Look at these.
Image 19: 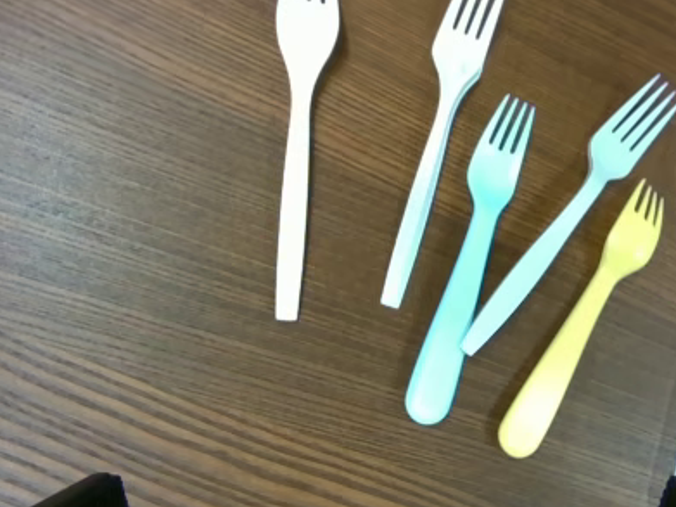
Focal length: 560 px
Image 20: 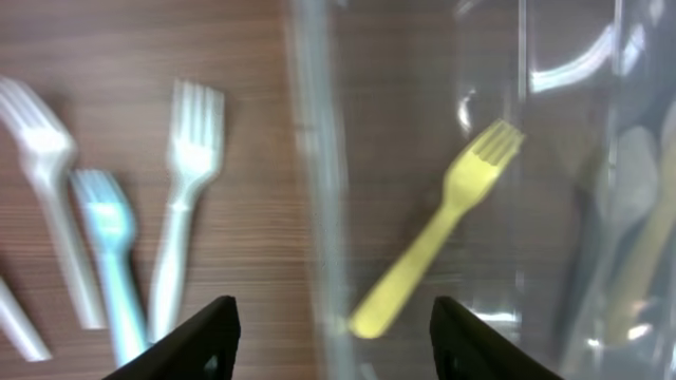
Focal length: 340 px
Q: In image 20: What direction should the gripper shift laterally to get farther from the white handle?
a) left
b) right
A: b
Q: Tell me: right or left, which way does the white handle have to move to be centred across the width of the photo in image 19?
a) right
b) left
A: b
